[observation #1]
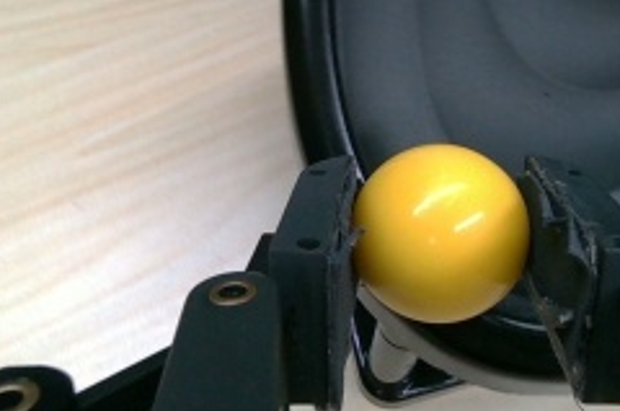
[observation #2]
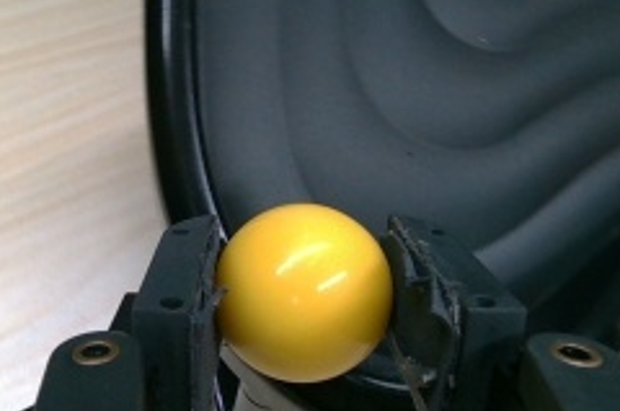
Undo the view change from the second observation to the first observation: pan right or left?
right
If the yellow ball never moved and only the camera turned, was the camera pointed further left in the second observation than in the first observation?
no
